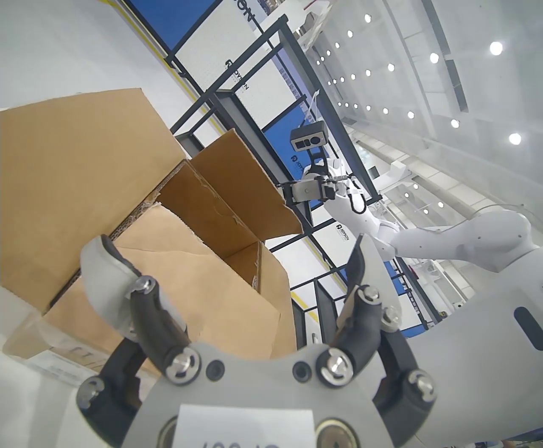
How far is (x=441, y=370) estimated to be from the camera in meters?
0.328

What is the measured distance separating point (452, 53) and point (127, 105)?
5455 millimetres

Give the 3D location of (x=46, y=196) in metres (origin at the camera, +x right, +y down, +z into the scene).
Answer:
(-0.161, -0.024, 0.143)

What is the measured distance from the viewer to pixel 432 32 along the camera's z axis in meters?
3.125

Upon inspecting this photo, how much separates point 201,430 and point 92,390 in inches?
1.89

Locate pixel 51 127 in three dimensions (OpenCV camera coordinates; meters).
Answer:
(-0.177, -0.086, 0.159)

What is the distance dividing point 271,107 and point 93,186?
2.951 meters

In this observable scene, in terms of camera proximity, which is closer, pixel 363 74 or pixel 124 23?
pixel 124 23

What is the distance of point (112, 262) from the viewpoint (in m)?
0.079

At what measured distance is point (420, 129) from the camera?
4.896 meters

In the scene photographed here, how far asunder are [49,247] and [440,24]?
5.466 m

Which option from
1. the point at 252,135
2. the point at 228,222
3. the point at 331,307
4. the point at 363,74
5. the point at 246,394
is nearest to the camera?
the point at 246,394

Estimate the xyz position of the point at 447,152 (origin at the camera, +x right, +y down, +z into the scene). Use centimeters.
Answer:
(449.7, -180.3, 457.7)

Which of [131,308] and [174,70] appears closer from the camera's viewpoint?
[131,308]

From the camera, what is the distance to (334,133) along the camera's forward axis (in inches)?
33.80

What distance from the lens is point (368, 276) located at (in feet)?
0.318

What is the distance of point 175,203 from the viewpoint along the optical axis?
16.46 inches

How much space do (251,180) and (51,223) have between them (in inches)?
11.52

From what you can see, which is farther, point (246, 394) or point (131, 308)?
point (131, 308)

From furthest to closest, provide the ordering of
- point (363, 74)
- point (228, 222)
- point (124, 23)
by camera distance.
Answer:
point (363, 74)
point (124, 23)
point (228, 222)

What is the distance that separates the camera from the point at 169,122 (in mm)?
1878

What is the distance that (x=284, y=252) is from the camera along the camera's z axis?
268.7 cm

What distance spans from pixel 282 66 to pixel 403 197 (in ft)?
15.816
